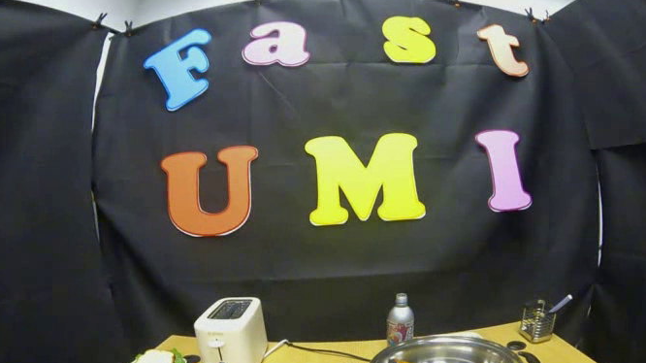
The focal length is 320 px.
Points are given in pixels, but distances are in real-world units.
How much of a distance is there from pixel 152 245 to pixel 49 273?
0.348 m

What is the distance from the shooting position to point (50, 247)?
0.595m

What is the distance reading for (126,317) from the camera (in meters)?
0.781

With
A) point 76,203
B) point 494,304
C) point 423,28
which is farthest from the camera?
point 423,28

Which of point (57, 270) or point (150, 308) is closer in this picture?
point (57, 270)

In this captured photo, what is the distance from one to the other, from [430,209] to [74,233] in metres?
1.076

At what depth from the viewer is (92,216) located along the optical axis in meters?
0.767

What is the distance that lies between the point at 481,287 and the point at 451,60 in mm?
882

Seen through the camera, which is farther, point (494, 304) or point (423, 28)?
point (423, 28)

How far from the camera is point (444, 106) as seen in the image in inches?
36.87

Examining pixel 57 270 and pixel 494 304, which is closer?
pixel 57 270

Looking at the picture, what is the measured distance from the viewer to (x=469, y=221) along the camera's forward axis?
0.878 m

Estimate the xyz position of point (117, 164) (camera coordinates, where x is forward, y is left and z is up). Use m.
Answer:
(0.839, 0.648, 0.093)

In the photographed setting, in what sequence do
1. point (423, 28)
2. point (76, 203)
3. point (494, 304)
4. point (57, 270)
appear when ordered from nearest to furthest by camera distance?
point (57, 270) < point (76, 203) < point (494, 304) < point (423, 28)

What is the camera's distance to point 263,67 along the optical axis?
0.915 metres

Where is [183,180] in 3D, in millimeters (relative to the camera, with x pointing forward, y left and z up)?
(857, 410, 18)

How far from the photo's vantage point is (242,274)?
2.773 ft

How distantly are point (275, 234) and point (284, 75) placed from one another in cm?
55.4

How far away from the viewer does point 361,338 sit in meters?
0.837

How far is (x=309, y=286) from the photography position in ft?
2.799

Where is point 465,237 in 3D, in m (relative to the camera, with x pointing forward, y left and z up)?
(0.871, -0.440, -0.178)

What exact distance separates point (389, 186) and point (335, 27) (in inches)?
25.31

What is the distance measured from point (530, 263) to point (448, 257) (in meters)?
0.305
